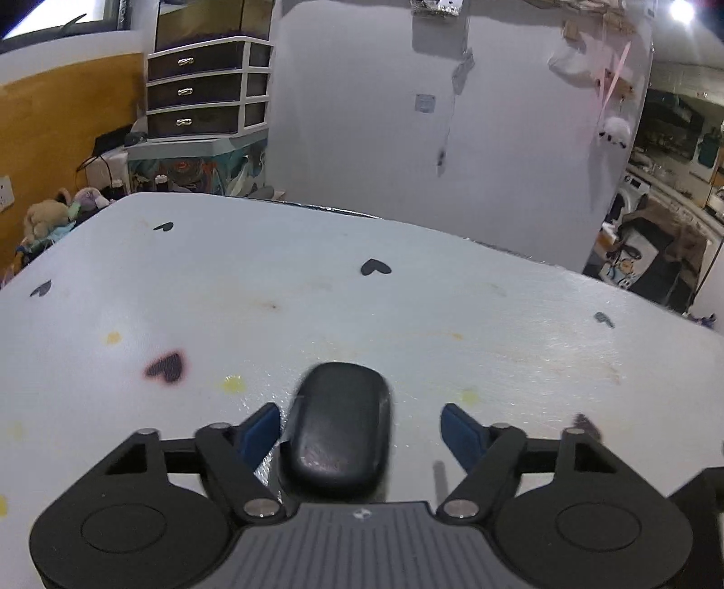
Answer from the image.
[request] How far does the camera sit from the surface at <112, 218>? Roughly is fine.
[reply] Somewhere near 347 mm.
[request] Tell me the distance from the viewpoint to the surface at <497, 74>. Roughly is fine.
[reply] Somewhere near 675 mm.
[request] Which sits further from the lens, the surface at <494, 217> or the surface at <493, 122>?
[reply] The surface at <494, 217>, it's more distant.
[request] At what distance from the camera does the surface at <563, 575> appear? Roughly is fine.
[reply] Maybe 36 mm.
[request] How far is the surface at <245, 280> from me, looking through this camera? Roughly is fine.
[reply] That's 272 mm.
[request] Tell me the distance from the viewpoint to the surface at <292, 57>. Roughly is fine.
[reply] Approximately 739 mm.
